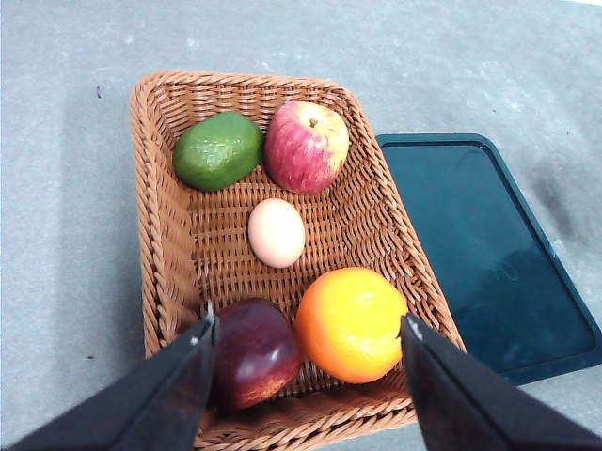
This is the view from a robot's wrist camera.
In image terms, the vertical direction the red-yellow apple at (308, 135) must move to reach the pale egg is down.
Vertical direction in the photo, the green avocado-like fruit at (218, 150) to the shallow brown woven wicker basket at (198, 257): down.
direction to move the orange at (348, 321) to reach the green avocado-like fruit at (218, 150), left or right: left
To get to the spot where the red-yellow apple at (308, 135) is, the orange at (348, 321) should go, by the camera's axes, 2.6 centimetres left, 13.2 centimetres up and 6.4 centimetres forward.
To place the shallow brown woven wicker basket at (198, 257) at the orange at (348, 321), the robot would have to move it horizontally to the right in the image.
